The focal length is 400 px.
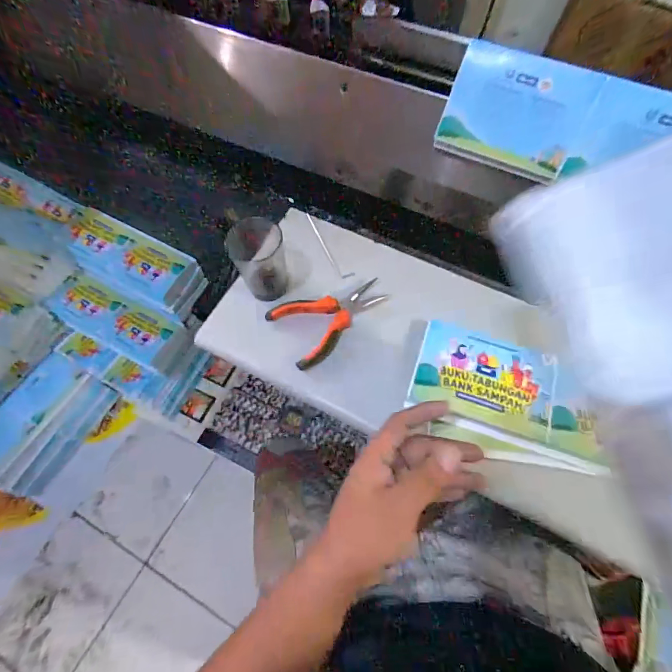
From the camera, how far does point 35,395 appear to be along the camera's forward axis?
1024 mm

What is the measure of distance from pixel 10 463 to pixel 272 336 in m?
0.949

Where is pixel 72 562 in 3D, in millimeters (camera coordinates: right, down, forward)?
(-695, 599, 1050)

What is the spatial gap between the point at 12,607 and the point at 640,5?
1959 millimetres

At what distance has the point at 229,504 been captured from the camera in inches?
43.05

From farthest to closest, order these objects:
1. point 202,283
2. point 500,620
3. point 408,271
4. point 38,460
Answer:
point 38,460 → point 202,283 → point 408,271 → point 500,620

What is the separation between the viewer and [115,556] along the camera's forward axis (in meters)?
1.031

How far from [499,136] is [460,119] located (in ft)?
0.170

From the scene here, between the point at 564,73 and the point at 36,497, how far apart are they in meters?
1.417

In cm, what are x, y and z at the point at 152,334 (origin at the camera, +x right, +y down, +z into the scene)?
(-44.2, -0.4, 95.7)

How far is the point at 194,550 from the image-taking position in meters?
1.048

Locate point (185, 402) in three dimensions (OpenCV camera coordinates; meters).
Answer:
(-0.441, 0.195, 1.163)

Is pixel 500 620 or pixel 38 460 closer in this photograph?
pixel 500 620

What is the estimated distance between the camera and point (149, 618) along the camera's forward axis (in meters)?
0.999

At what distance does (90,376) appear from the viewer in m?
1.071

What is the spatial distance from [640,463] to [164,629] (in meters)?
1.172

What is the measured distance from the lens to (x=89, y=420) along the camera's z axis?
111.9cm

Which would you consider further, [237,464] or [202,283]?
[237,464]

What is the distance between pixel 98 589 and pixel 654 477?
1.243m

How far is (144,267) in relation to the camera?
0.889 m

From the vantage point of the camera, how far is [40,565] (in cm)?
105.6

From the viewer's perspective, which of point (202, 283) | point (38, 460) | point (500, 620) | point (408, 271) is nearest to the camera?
point (500, 620)

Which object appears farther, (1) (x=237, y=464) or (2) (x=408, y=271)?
(1) (x=237, y=464)
